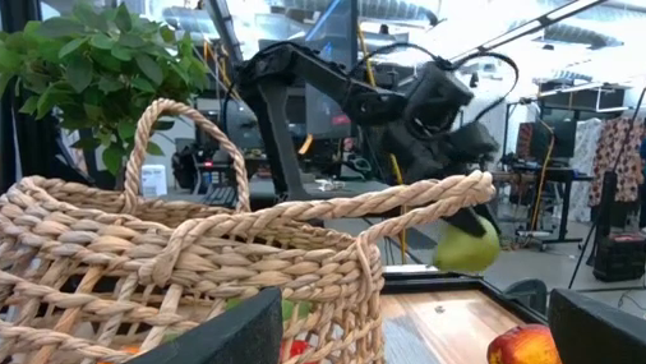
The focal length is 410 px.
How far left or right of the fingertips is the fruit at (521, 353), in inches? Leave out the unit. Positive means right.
+5.6
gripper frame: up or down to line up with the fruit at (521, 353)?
down
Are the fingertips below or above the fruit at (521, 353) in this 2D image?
above
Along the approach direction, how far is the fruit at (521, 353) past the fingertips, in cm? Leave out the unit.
29.0
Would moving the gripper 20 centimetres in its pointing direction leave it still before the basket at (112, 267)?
no
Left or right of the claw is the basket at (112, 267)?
left
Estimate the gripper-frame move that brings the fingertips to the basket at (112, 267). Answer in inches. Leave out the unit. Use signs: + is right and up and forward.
(-5.3, -1.0, +2.9)
